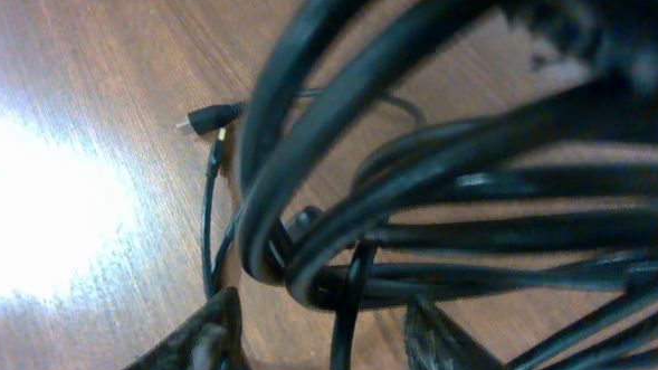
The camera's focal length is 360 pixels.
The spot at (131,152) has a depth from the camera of 28.0 centimeters.
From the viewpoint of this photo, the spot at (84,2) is 36.0 centimeters away.
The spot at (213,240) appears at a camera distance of 24.5 centimeters.
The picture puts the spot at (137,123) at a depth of 29.1 centimeters.
